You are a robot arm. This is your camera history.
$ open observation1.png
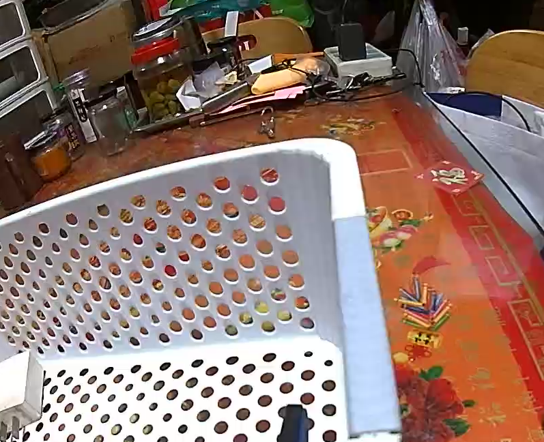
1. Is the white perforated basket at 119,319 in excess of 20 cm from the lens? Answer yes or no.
Yes.
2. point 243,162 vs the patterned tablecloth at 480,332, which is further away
Between point 243,162 and the patterned tablecloth at 480,332, the one lying at greater depth is the patterned tablecloth at 480,332.
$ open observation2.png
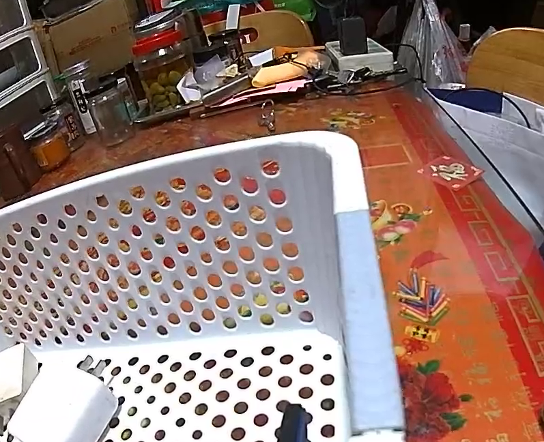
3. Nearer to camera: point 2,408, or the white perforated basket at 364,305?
Comparing how far point 2,408 and the white perforated basket at 364,305 are from the camera, the nearer is the white perforated basket at 364,305.
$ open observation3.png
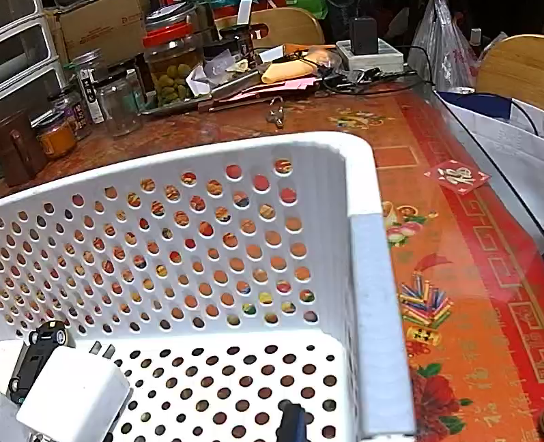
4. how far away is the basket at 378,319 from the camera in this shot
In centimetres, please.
From the viewpoint of this photo, the basket at 378,319 is 9.0 cm away.
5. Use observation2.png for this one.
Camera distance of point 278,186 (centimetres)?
The range from the camera to point 278,186 is 19.5 cm.
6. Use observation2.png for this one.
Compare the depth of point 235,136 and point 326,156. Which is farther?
Of point 235,136 and point 326,156, the more remote from the camera is point 235,136.
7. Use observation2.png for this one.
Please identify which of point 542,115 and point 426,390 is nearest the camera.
Looking at point 542,115 and point 426,390, what sits nearer the lens is point 426,390.
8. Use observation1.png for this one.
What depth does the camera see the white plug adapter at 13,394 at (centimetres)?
The white plug adapter at 13,394 appears at a camera distance of 23.2 cm.
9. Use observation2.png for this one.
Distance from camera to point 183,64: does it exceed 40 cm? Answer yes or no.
Yes.
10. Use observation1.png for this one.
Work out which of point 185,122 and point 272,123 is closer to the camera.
Between point 185,122 and point 272,123, the lens is nearest to point 272,123.
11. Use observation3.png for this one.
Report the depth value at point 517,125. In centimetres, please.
Relative to the camera, point 517,125 sits at a depth of 58.8 cm.
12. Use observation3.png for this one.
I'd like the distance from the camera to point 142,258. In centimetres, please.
Seen from the camera, point 142,258 lies at a depth of 23.5 cm.
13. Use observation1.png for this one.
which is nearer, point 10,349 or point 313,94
Comparing point 10,349 and point 313,94, the smaller distance from the camera belongs to point 10,349.
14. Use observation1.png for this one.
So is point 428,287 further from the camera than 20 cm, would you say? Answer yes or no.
Yes.
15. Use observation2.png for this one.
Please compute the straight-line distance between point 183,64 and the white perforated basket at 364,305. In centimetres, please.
The 3D distance between point 183,64 and the white perforated basket at 364,305 comes to 68.0 cm.
